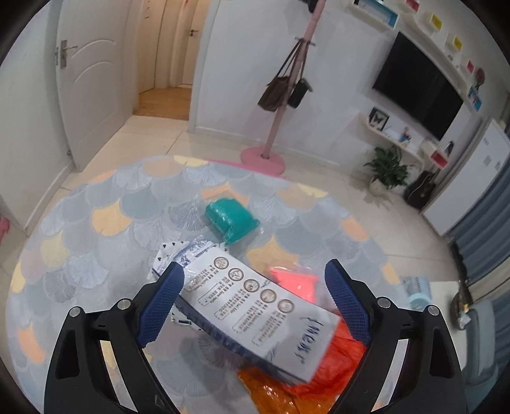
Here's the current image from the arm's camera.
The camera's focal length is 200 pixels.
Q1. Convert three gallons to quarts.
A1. 12 quarts

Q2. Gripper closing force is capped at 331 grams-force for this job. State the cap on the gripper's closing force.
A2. 331 grams-force

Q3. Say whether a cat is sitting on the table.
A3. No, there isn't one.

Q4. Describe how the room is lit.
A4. Bright and fairly even

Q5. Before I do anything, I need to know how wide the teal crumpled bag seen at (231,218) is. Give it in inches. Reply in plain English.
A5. The teal crumpled bag seen at (231,218) is approximately 1.4 inches in width.

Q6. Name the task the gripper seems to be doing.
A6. Picking up a printed box

